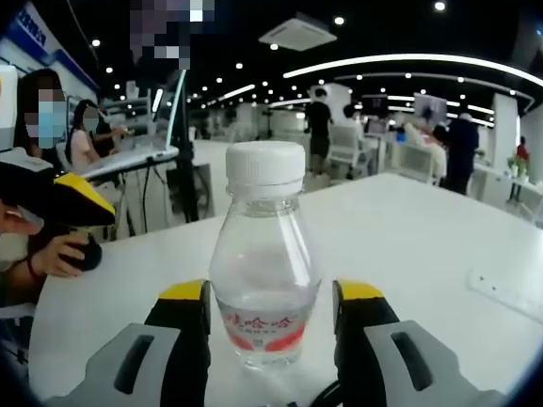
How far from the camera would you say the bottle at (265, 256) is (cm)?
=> 8.1
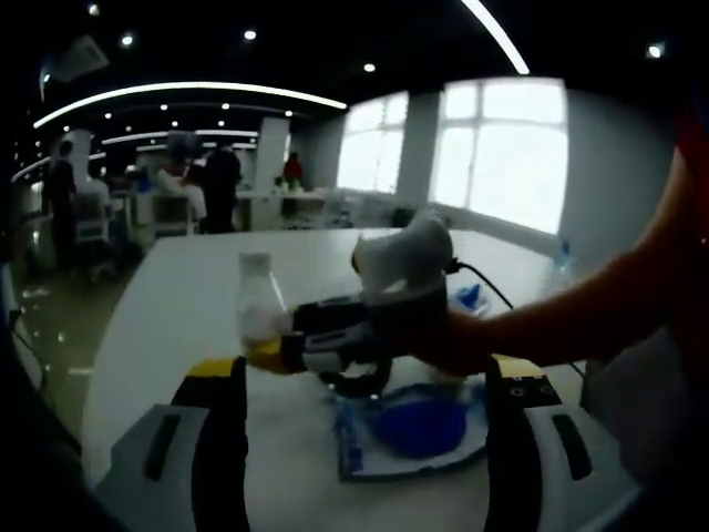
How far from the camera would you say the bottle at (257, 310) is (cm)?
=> 18.2
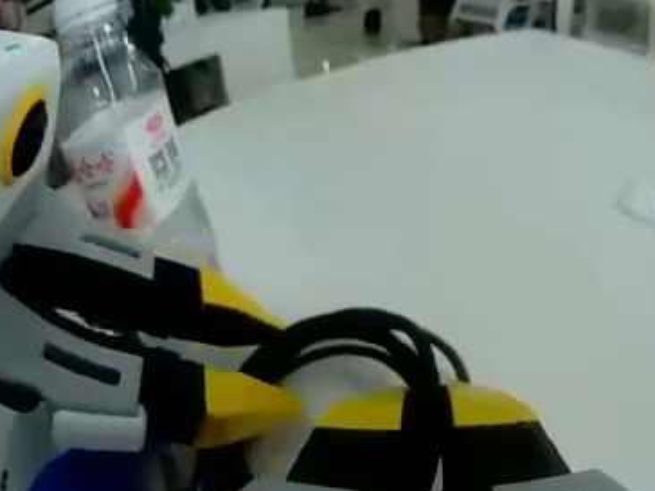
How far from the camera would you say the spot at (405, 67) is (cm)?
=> 51.1
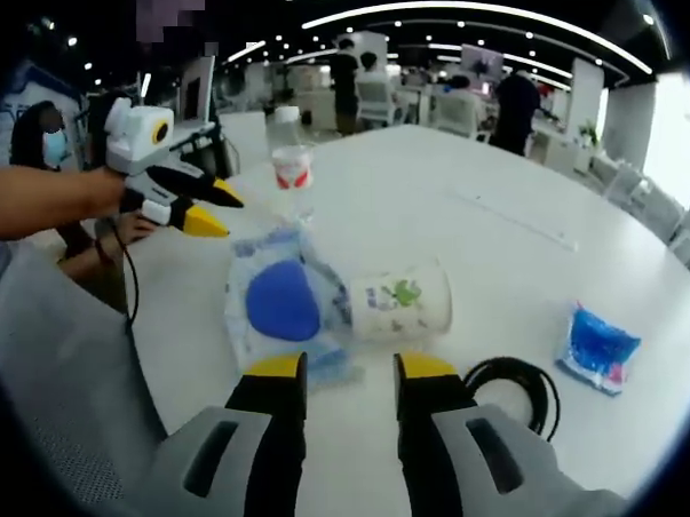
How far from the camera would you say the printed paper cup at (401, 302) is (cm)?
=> 18.2
